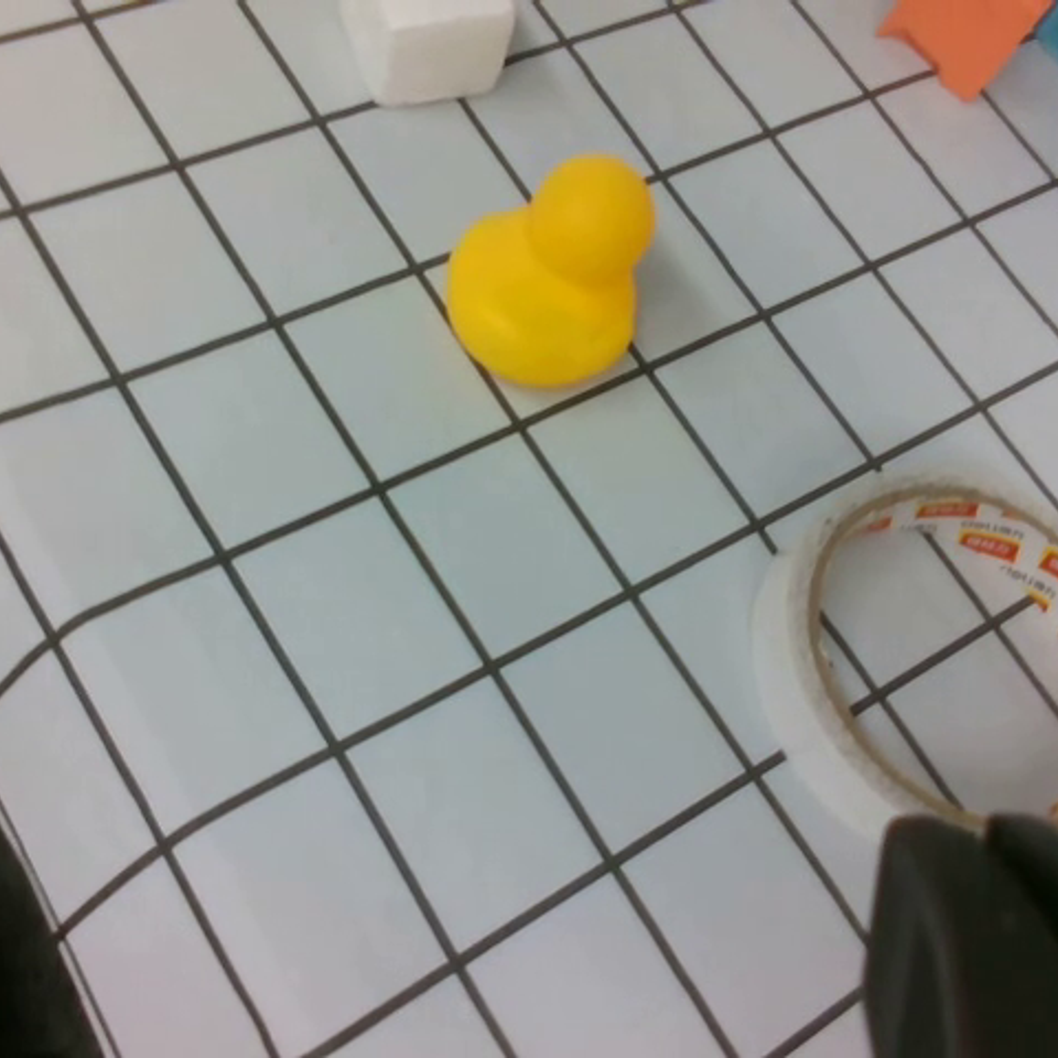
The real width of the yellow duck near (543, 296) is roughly 44 mm.
